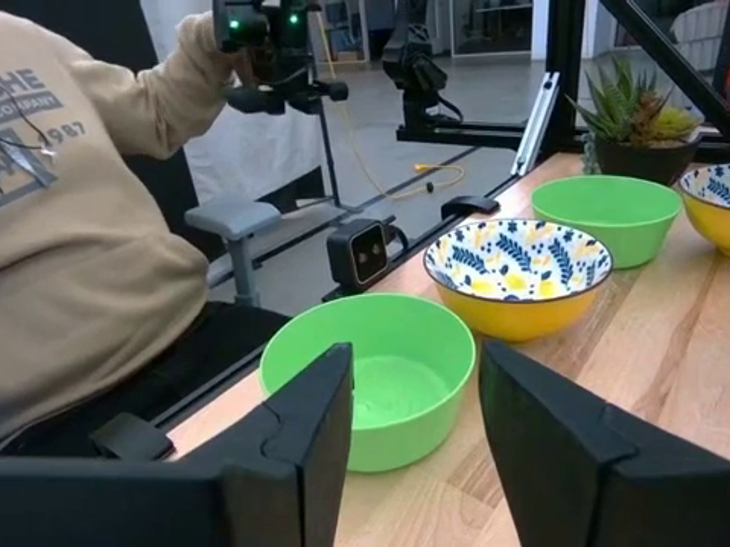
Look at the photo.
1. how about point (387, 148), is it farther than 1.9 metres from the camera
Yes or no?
Yes
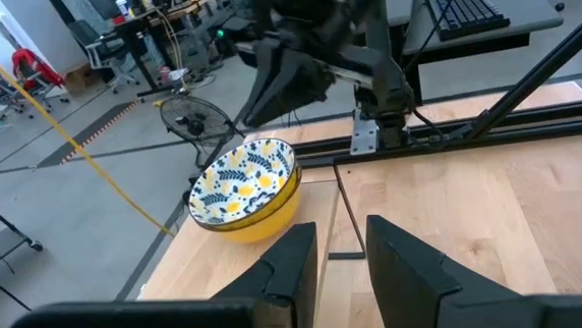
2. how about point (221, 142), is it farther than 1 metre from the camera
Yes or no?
Yes
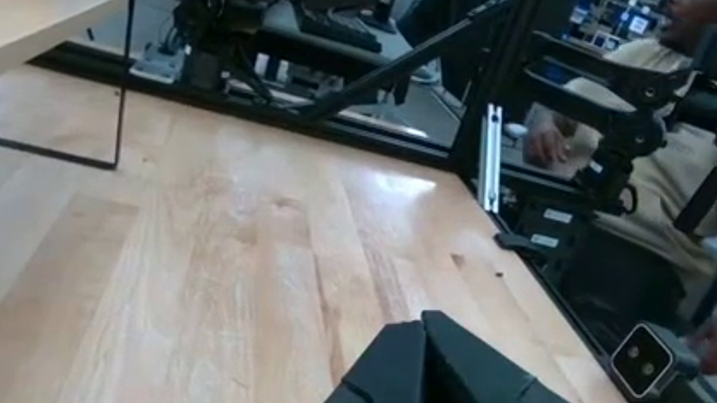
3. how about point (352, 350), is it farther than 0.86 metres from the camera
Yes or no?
No
